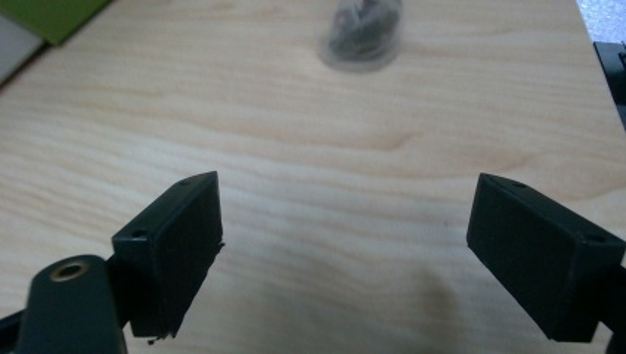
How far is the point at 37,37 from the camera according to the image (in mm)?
197

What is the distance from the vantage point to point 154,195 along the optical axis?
5.46 inches

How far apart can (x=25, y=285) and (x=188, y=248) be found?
0.308 ft

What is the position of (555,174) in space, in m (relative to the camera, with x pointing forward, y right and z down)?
(0.133, 0.102, -0.001)

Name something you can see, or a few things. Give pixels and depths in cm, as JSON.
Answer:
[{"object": "green lid", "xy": [50, 15], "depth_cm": 19.8}]

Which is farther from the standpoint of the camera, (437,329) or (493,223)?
(437,329)

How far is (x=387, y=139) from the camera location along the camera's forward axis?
14.9 centimetres

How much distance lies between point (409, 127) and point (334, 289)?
84 mm

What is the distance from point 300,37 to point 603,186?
170 mm

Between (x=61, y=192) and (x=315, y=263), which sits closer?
(x=315, y=263)

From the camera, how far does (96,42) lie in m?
0.210

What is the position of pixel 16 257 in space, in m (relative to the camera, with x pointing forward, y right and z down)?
(0.126, -0.117, 0.032)

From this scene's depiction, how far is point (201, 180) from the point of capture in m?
0.085

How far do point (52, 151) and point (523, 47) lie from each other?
257 millimetres

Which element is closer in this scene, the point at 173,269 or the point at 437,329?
the point at 173,269

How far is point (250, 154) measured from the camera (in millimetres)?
149

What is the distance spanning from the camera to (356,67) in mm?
179

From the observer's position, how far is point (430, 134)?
149mm
